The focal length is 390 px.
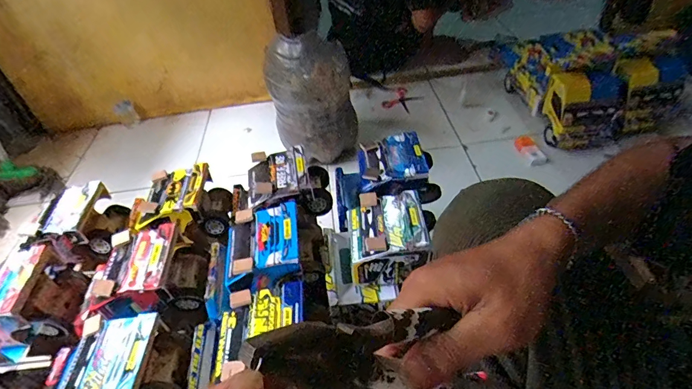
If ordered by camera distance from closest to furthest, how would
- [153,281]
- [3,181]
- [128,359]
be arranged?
[128,359]
[153,281]
[3,181]

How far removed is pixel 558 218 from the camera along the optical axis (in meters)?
0.269

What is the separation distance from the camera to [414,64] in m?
1.348

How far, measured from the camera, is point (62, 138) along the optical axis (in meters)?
1.306

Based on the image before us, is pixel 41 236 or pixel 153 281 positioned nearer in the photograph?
pixel 153 281

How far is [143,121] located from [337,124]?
0.747 m

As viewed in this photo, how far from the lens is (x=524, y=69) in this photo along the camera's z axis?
46.08 inches

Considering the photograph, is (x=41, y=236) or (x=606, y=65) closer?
(x=41, y=236)

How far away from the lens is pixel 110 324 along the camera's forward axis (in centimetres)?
44.8

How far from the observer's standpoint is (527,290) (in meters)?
0.230

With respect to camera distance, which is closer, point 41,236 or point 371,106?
point 41,236

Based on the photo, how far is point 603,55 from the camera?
39.75 inches

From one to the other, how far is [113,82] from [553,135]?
4.370 ft

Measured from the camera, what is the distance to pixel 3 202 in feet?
3.598

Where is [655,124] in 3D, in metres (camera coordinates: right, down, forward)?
(0.837, -0.190, 1.063)

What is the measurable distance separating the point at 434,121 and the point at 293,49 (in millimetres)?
544

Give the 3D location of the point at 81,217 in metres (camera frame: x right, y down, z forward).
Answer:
(-0.388, 0.033, 0.577)

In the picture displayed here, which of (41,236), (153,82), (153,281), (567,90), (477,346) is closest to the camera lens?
(477,346)

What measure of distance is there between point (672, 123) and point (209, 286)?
4.127 feet

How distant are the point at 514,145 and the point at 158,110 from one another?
1.145 m

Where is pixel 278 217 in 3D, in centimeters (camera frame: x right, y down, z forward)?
(-9.4, 3.1, 54.3)

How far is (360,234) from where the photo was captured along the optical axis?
0.534 m

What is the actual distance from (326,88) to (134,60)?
0.700m
